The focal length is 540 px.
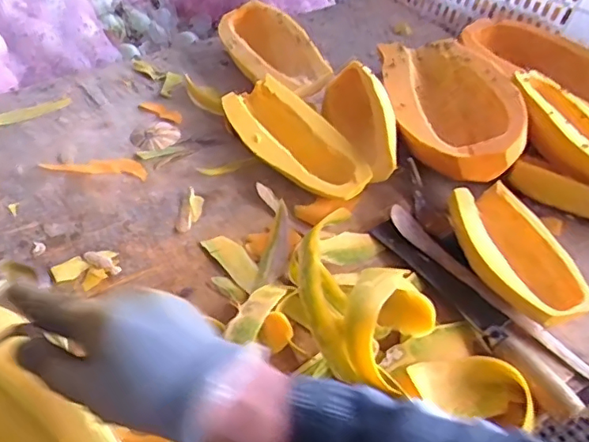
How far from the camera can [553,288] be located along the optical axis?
1.965 ft

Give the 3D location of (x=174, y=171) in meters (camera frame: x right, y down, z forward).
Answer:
(-0.151, -0.061, 0.660)

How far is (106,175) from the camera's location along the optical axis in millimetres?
640

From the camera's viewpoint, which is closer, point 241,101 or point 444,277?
point 444,277

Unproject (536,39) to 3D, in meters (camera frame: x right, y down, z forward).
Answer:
(0.367, -0.279, 0.905)

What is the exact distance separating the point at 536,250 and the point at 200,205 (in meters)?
0.37

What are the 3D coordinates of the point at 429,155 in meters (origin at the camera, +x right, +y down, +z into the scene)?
(0.157, -0.077, 0.674)

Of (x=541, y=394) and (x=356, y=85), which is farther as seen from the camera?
(x=356, y=85)

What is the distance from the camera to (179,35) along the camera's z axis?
4.523ft

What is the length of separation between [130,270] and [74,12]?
0.86 m

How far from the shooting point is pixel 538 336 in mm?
577

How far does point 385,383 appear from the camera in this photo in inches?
18.77

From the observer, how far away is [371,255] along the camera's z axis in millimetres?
622

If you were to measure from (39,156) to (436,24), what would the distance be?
31.79 inches

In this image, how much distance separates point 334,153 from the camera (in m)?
0.67

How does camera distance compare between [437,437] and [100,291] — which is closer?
[437,437]

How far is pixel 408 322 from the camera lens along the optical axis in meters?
0.55

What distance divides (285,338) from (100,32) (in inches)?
38.32

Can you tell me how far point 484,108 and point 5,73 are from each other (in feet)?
2.57

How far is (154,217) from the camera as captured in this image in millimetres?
602

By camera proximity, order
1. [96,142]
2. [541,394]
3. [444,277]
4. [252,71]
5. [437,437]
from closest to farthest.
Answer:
1. [437,437]
2. [541,394]
3. [444,277]
4. [96,142]
5. [252,71]

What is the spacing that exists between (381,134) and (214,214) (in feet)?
0.73

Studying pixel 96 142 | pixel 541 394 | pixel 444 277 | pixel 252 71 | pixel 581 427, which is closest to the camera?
pixel 541 394
